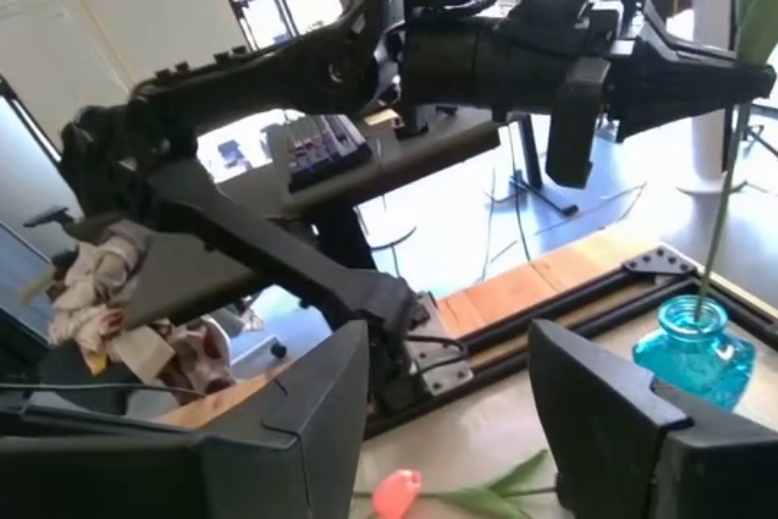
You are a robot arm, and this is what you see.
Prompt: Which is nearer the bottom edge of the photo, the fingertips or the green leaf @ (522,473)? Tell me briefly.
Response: The green leaf @ (522,473) is closer to the bottom edge than the fingertips.

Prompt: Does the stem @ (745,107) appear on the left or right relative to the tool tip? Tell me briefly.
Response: Right, I think.

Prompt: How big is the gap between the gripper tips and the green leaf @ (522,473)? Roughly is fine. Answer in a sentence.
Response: That's about 37 cm.

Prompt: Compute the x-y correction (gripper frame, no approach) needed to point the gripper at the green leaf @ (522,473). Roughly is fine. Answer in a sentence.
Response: Go 9 cm right and 28 cm down.

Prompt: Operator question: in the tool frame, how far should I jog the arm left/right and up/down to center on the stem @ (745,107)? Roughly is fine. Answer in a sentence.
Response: It's 17 cm right and 4 cm up in the gripper's frame.

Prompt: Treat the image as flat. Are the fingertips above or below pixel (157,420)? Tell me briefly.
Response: The fingertips appear above pixel (157,420) in the image.

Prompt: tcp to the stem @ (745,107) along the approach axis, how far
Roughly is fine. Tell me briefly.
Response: 17 cm forward.

